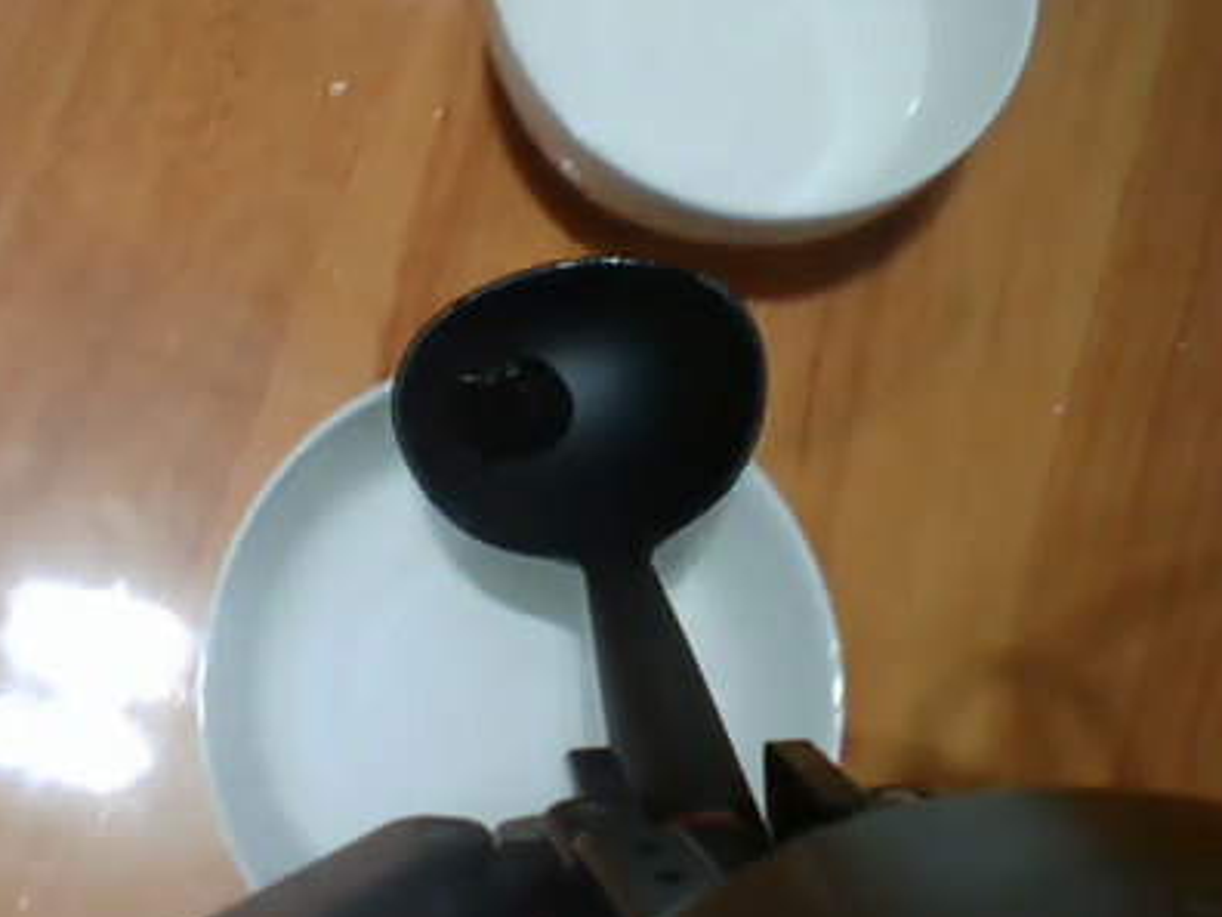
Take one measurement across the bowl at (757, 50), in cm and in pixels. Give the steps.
Real size ≈ 16.7 cm
Opposite edges: (498, 71), (1019, 71)
Size in pixels = 1019 - 498 = 521 px
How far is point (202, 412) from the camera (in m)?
0.47
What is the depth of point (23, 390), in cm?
46.7
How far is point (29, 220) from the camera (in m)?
0.48
